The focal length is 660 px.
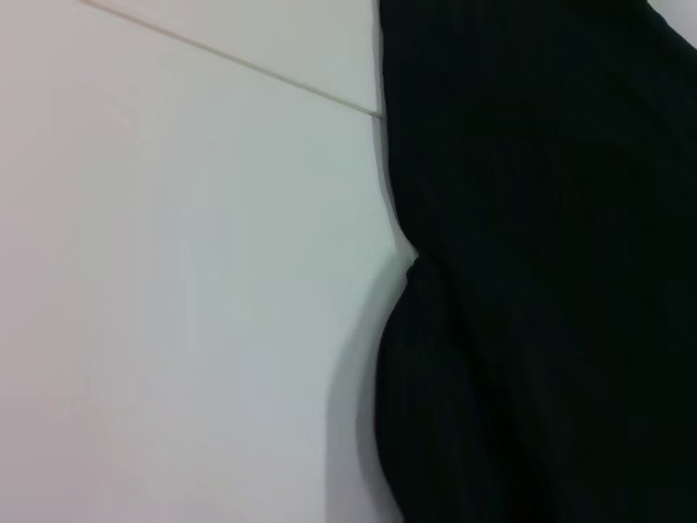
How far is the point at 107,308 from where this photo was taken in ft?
0.646

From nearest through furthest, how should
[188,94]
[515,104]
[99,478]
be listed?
[99,478]
[188,94]
[515,104]

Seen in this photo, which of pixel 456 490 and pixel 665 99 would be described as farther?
pixel 665 99

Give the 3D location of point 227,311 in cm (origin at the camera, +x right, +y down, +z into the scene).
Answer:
(-3.7, 1.5, 21.7)

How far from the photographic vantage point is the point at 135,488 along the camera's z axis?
0.565 ft

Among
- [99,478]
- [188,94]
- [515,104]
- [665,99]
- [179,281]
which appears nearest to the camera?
[99,478]

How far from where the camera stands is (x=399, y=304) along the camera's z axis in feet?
0.840

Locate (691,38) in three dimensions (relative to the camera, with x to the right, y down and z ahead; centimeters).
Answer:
(33.0, -21.3, 63.1)

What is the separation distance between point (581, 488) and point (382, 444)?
3.14 inches

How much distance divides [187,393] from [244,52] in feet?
0.560

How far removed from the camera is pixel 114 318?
197 mm

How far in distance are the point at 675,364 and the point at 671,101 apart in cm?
27.3

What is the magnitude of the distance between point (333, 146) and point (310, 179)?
2.8cm

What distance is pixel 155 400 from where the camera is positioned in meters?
0.188

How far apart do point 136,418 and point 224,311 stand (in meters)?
0.047

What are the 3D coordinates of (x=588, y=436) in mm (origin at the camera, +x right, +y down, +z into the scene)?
(95, 66, 258)

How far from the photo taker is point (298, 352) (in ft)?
0.726

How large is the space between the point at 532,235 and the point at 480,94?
9.7 cm

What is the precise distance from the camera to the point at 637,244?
1.199 ft

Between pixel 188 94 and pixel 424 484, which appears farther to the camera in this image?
pixel 188 94

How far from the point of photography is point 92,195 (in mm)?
218

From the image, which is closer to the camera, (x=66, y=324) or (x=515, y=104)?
(x=66, y=324)

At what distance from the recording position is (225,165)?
0.255 metres
